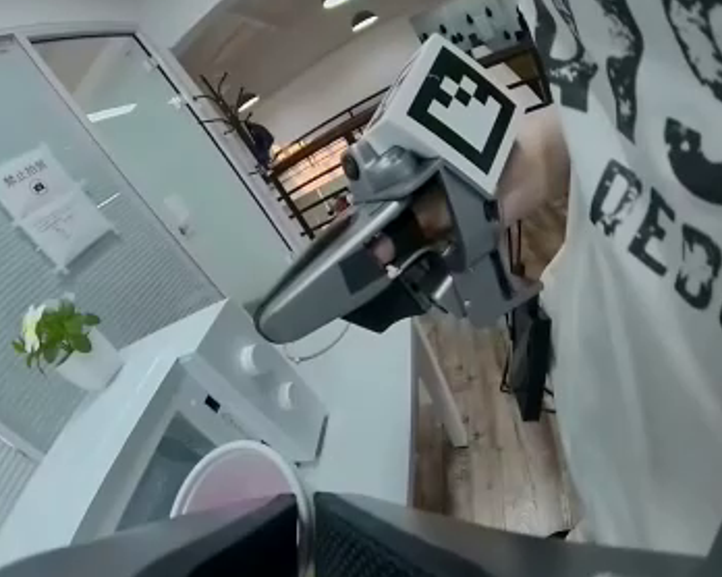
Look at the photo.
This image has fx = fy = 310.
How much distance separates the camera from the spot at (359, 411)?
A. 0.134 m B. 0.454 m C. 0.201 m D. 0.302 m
B
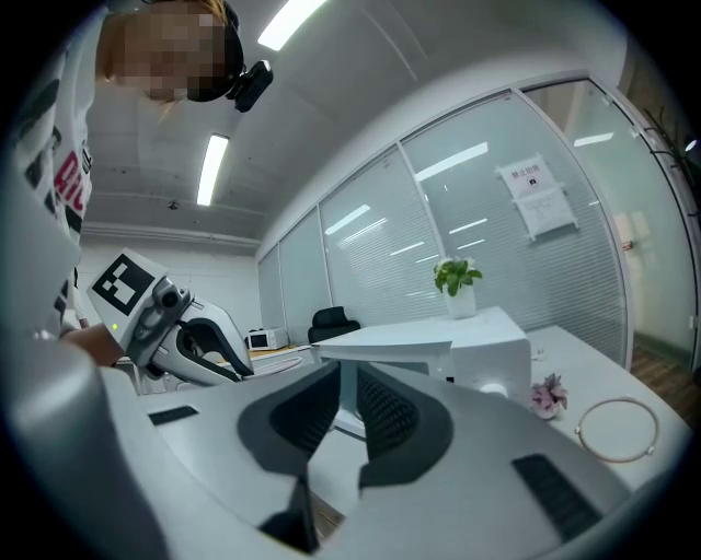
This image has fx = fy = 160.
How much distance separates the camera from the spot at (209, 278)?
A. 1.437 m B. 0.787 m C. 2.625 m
C
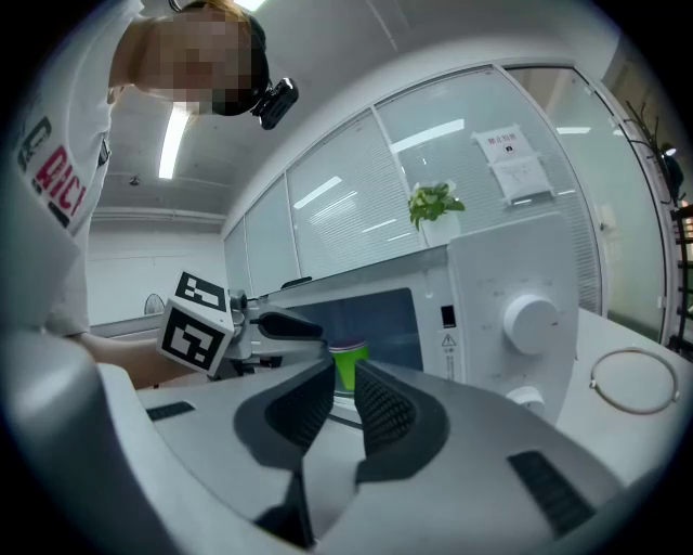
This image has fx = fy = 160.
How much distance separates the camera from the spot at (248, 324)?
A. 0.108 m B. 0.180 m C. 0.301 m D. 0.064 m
B
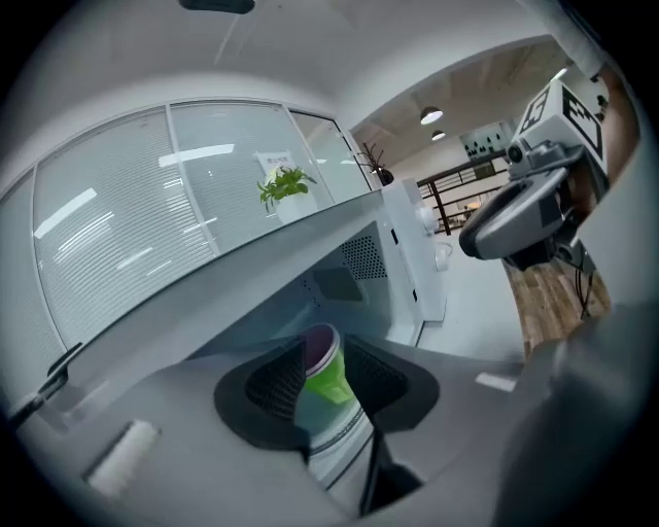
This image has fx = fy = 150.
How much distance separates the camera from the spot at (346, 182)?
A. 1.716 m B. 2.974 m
A
